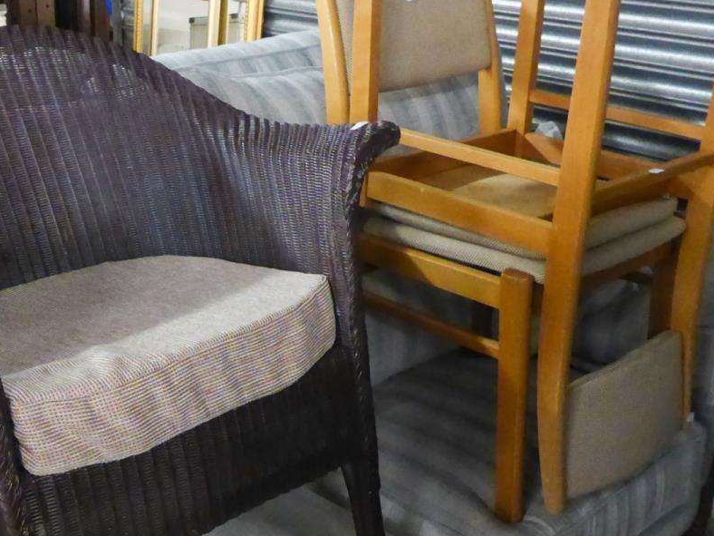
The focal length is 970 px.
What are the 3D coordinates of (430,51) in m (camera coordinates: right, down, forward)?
(0.12, -0.37, 1.68)

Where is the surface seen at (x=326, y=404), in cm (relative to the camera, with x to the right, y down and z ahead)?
(-4, 17, 118)

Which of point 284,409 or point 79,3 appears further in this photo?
point 79,3

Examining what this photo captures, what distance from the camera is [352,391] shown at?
47.7 inches

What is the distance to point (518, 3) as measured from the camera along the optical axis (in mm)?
2383

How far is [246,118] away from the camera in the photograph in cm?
134

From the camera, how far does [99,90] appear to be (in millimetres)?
1358

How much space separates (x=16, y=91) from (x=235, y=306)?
18.4 inches

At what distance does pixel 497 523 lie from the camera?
143cm

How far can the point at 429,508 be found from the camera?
1.46 metres

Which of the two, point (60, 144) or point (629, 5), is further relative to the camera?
point (629, 5)

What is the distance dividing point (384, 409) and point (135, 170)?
626mm

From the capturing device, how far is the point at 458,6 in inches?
68.3

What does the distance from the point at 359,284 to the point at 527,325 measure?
0.27 metres

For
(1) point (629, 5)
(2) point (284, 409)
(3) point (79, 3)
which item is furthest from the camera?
(3) point (79, 3)

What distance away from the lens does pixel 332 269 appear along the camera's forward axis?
1.22m

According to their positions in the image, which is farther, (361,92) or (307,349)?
(361,92)

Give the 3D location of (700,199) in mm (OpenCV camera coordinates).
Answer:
(536, -106, 1578)

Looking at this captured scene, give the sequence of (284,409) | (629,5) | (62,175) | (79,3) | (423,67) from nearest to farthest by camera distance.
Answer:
1. (284,409)
2. (62,175)
3. (423,67)
4. (629,5)
5. (79,3)

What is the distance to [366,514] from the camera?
1210 mm

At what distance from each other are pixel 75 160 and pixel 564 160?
0.67 metres

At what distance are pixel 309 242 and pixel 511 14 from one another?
4.47ft

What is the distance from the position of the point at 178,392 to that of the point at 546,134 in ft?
3.90
